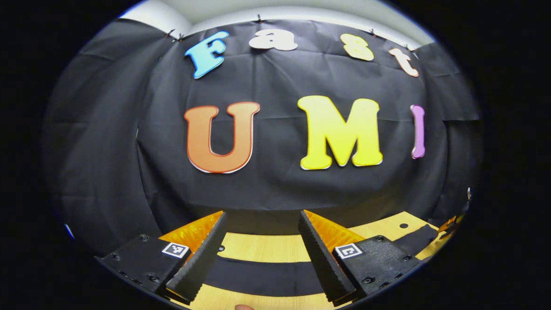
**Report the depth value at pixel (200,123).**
54.5 centimeters

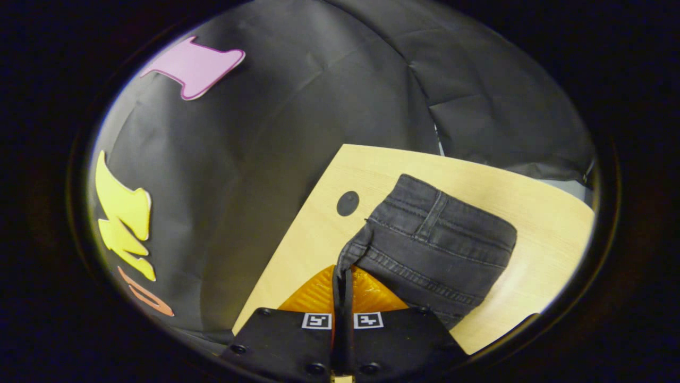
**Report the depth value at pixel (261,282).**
43.3 centimeters

